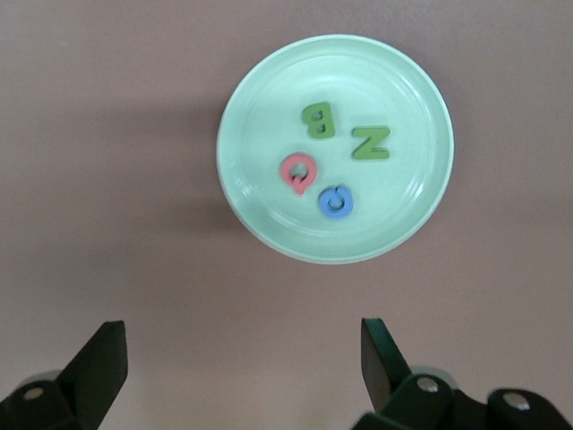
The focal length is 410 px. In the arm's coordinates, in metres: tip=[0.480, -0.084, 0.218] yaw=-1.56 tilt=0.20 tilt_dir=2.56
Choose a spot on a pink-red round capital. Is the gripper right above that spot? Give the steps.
Pink-red round capital: pixel (298, 173)
Going straight down, the gripper lands at: (283, 178)
Error right in the image ~ 0.013 m
Error up in the image ~ 0.004 m
Image right, in the arm's axes = (cos(yaw), sin(yaw)) = (cos(-1.56), sin(-1.56)) = (0.011, -1.000)
Image up, in the arm's axes = (-sin(yaw), cos(yaw)) = (1.000, 0.011)
Move = error right * image right + error up * image up = 0.013 * (0.011, -1.000) + 0.004 * (1.000, 0.011) = (0.004, -0.013) m
Goal = tip + move = (0.480, -0.084) + (0.004, -0.013) = (0.484, -0.097) m
Distance to move = sqrt(0.004**2 + (-0.013)**2) = 0.014 m
Lined up (within 0.02 m)? 0.014 < 0.02, so yes
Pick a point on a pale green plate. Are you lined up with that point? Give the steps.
Pale green plate: pixel (394, 81)
Going straight down, the gripper lands at: (283, 178)
Error right in the image ~ 0.091 m
Error up in the image ~ 0.084 m
Image right, in the arm's axes = (cos(yaw), sin(yaw)) = (cos(-1.56), sin(-1.56)) = (0.011, -1.000)
Image up, in the arm's axes = (-sin(yaw), cos(yaw)) = (1.000, 0.011)
Move = error right * image right + error up * image up = 0.091 * (0.011, -1.000) + 0.084 * (1.000, 0.011) = (0.085, -0.090) m
Goal = tip + move = (0.480, -0.084) + (0.085, -0.090) = (0.565, -0.174) m
Distance to move = sqrt(0.085**2 + (-0.090)**2) = 0.124 m
Lined up (within 0.02 m)? 0.124 >= 0.02, so no
